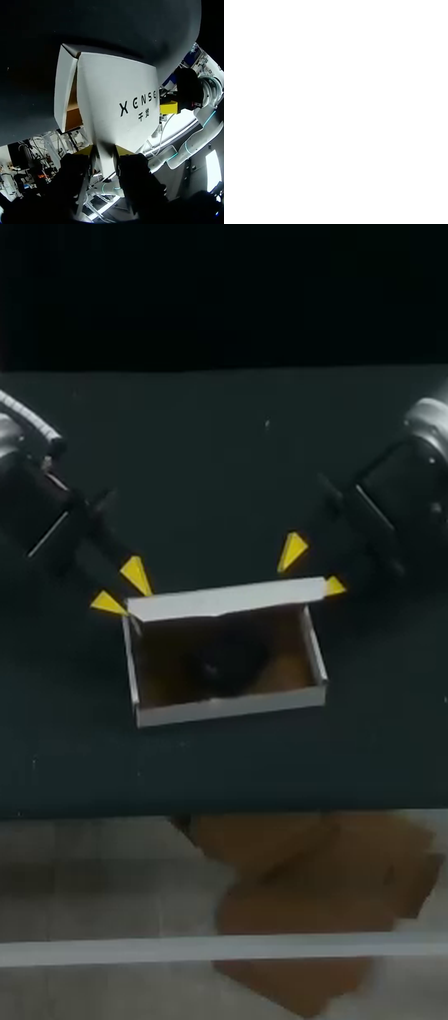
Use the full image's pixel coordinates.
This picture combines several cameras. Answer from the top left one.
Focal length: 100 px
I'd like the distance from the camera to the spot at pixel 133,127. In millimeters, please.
around 153 millimeters
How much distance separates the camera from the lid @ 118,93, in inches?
around 4.6 inches
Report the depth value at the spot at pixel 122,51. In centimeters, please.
around 15.2 centimeters
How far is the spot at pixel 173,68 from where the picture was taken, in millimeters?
around 487 millimeters
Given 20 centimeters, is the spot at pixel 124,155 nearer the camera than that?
yep
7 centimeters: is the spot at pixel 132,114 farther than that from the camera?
yep
